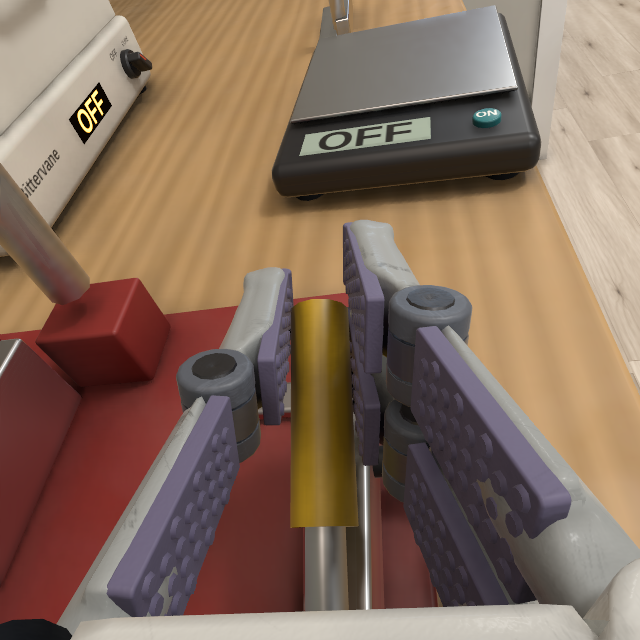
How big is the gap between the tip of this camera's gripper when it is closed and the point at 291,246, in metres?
0.174

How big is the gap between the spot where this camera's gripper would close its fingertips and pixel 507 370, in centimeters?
11.4

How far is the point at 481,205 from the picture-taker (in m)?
0.284

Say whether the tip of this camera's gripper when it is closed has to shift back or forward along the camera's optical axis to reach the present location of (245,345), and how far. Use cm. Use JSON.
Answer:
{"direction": "back", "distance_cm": 2.6}

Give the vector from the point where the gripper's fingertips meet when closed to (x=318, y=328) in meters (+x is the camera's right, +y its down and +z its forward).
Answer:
(0.000, 0.001, -0.005)

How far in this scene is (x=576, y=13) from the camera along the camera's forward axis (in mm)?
2519

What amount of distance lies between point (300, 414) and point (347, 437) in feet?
0.041

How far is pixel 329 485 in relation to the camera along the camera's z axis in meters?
0.110

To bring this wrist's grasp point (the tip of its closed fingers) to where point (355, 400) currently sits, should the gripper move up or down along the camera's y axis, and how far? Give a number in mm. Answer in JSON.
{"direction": "down", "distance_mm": 19}

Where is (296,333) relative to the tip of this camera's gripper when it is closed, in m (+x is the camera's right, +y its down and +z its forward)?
(-0.006, 0.003, -0.002)

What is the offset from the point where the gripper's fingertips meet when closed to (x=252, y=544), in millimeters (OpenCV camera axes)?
(-23, 77, 39)

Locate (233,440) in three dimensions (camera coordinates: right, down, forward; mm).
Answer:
(-16, 23, 92)

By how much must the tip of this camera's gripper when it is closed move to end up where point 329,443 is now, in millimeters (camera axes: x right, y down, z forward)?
(2, 28, -17)

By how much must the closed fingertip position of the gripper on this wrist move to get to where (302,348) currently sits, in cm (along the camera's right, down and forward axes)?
(-0.4, 0.6, -0.6)

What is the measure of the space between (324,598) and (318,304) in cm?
6.7

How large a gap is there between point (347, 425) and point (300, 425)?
0.037 feet

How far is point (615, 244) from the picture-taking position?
1435mm

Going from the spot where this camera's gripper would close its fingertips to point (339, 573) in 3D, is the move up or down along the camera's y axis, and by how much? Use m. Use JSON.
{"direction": "down", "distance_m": 0.054}

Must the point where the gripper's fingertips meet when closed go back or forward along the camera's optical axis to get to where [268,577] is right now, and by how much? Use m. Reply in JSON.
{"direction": "forward", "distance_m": 0.031}

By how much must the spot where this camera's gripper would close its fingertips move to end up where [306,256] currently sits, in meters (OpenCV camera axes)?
(-0.008, -0.038, 0.158)
